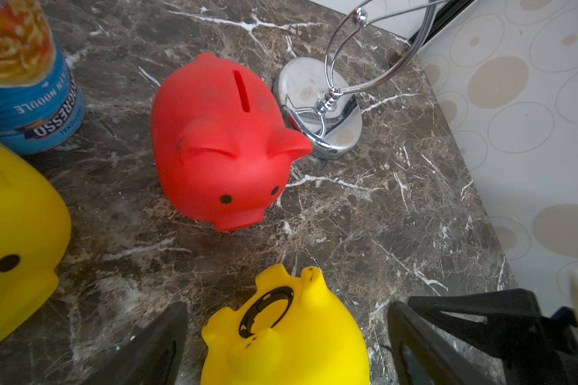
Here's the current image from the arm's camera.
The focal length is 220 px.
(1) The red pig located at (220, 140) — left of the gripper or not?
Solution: yes
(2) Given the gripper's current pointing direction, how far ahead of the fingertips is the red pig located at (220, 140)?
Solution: 50 millimetres
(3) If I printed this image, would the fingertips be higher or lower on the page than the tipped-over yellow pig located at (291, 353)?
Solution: higher
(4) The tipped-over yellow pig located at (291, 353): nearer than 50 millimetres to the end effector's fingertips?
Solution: yes
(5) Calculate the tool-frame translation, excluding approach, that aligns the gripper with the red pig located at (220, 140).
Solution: left 34 millimetres, up 60 millimetres
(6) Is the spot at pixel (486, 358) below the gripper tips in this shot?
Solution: yes
